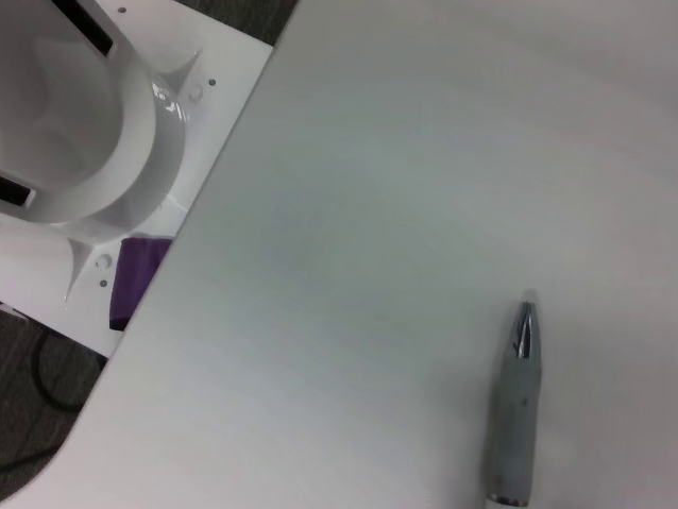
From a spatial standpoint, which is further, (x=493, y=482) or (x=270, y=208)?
(x=270, y=208)

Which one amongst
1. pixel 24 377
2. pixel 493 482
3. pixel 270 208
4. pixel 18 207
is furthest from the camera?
pixel 24 377

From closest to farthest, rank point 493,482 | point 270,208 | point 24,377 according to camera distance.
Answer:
point 493,482 → point 270,208 → point 24,377

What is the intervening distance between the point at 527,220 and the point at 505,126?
30 mm

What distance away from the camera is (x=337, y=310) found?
19.5 cm

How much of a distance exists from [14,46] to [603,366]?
449 millimetres

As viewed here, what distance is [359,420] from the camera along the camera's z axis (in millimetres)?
191

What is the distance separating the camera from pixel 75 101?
55.5 cm

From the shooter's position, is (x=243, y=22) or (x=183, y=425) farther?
(x=243, y=22)

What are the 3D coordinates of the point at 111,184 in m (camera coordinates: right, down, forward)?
(-0.224, -0.069, 0.639)

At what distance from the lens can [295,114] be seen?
0.204m

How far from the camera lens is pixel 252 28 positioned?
101.9 cm

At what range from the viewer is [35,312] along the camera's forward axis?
0.729m

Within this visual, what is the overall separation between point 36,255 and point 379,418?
2.099 feet

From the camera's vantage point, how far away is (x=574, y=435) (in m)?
0.187

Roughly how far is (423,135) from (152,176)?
21.15 inches

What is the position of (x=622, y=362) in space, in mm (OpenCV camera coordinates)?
(83, 32, 189)

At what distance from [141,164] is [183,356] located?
1.624 feet

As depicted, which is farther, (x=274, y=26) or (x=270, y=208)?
(x=274, y=26)

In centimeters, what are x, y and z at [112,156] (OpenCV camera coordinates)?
(-22.0, -9.5, 63.0)

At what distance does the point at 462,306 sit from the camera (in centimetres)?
19.3

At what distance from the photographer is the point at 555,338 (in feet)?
0.626
